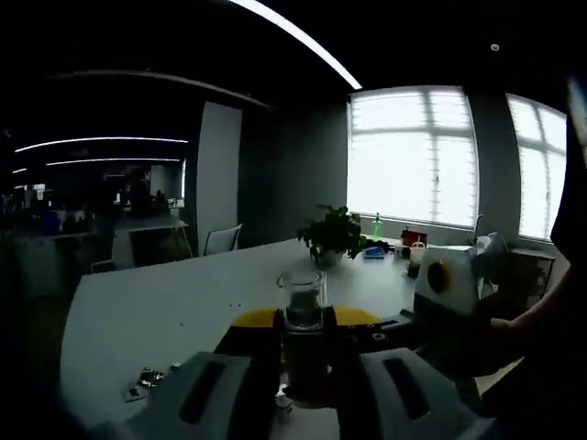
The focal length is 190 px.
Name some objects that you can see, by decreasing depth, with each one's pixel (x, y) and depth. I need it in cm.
office chair: [220, 241]; 131.3 cm
red box: [408, 237]; 126.2 cm
green potted plant: [338, 233]; 100.4 cm

